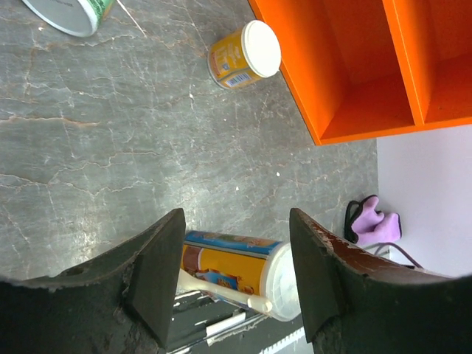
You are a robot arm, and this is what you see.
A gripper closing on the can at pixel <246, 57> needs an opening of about 63 mm.
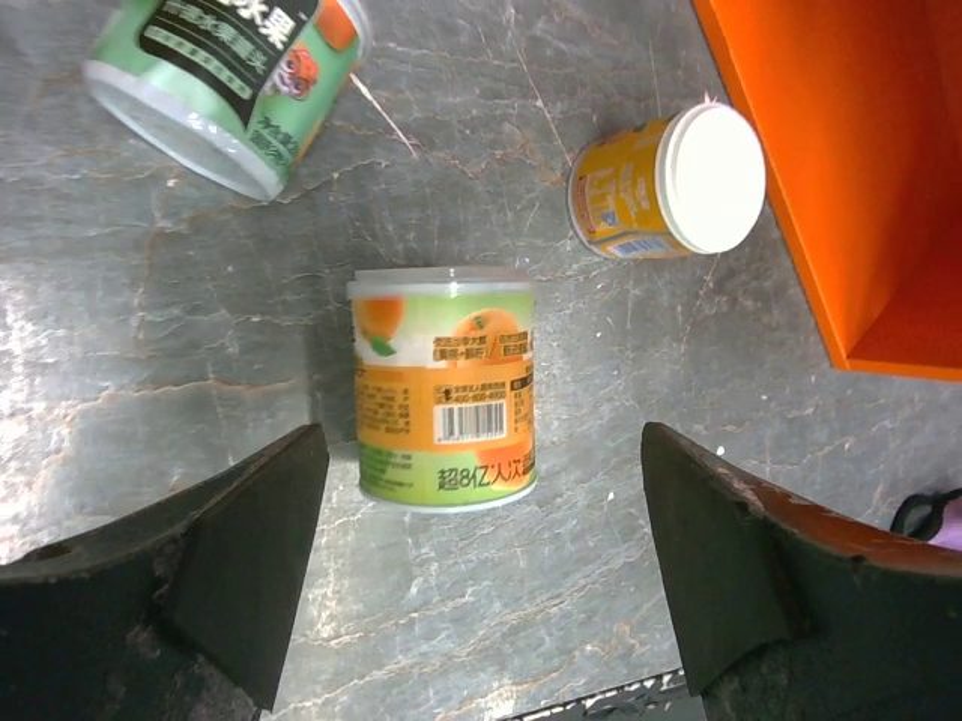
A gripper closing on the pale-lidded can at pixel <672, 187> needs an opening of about 63 mm.
